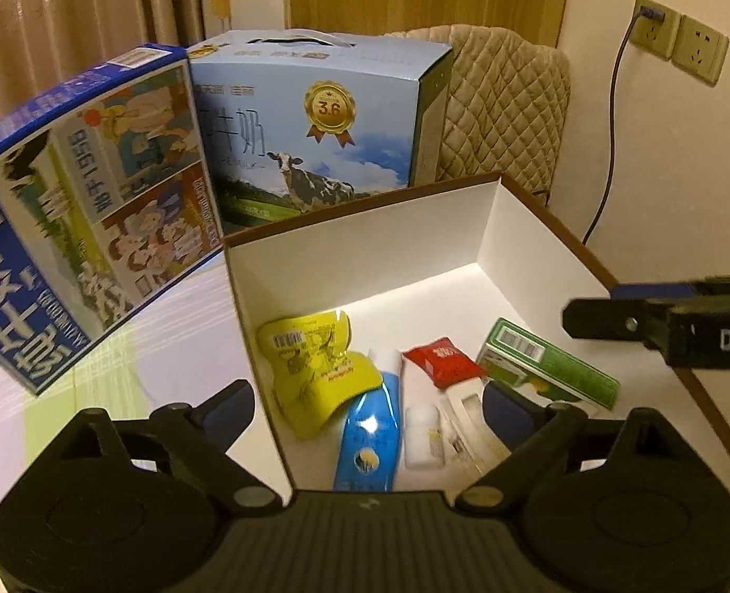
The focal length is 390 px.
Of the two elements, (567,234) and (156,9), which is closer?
(567,234)

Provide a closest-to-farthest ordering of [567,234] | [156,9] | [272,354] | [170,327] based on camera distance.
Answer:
[567,234]
[272,354]
[170,327]
[156,9]

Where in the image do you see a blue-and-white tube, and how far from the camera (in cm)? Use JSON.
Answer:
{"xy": [374, 429], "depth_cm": 27.6}

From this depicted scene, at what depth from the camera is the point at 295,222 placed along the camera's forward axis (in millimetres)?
273

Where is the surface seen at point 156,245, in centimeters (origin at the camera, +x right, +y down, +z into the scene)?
(-19.9, -4.8, 33.5)

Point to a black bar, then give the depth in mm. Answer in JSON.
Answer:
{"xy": [683, 324], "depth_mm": 104}

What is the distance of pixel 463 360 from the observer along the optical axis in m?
0.30

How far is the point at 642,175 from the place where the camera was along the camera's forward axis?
529mm

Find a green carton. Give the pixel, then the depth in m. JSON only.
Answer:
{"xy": [546, 369], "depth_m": 0.263}

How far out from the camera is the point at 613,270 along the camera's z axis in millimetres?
660

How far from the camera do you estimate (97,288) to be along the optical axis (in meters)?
0.30

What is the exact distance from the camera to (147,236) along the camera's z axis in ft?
1.05

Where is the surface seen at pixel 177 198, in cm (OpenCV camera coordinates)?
(-17.5, -9.0, 32.8)

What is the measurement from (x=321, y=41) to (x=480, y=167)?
14.35 inches

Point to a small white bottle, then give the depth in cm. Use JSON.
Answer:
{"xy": [423, 429], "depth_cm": 26.7}

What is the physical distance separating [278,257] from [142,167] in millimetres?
146

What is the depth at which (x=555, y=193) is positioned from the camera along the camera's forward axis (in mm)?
726

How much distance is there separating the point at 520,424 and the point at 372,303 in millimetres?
267

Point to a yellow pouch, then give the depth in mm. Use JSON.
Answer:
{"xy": [316, 371], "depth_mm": 297}

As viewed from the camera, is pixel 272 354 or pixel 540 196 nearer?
pixel 272 354

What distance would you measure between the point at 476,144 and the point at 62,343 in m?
0.59

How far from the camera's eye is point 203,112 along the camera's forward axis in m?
0.33

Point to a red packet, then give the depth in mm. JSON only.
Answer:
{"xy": [444, 363], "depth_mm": 297}
